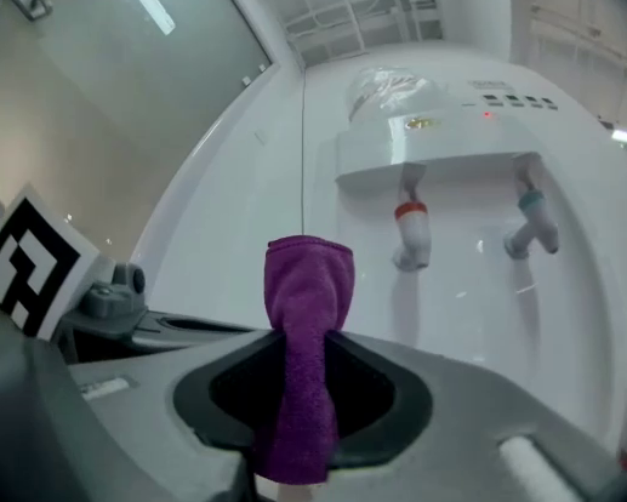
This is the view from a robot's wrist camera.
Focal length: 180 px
Question: Compute the depth of pixel (437,214) in camera coordinates.
Answer: 6.6 inches

Question: Range to pixel (150,302)?
Answer: 14.4 inches

Question: What depth would a depth sensor at the camera report for the purple terry cloth at (309,280)?
Answer: 4.2 inches

Question: If I'm looking through this camera, how far away is pixel (449,244)?
Answer: 6.0 inches

